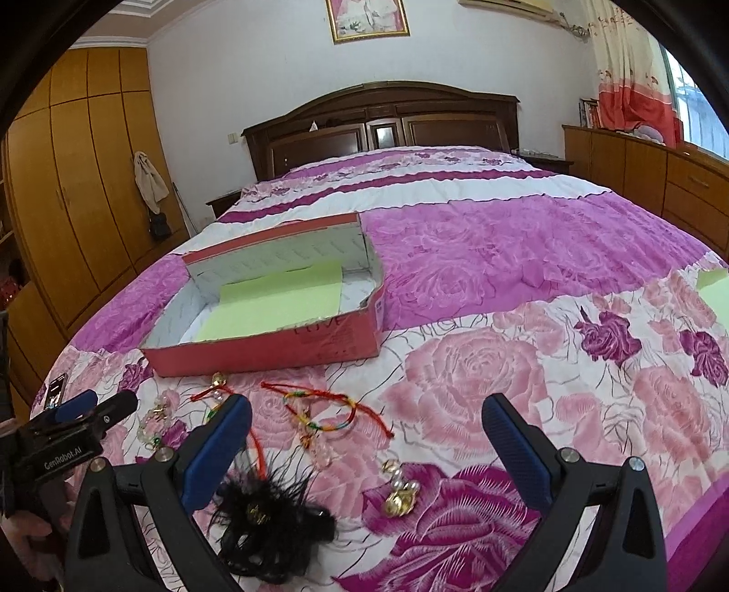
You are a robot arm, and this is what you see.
- Which is farther away in this picture, the dark headboard @ (383, 119) or the gold charm @ (401, 499)?
- the dark headboard
- So how far away from us is the surface at (195, 191) in this picture?
- ~76.7 inches
- Relative to the camera, is the bedspread @ (501, 255) farther off than the surface at (456, 504)? Yes or no?
- yes
- How far from the camera would you say the surface at (300, 513) is?
- ~4.5 inches
- How much distance lies between the bedspread @ (501, 255) and the gold charm @ (401, 499), point to point?
- ~12.4 inches
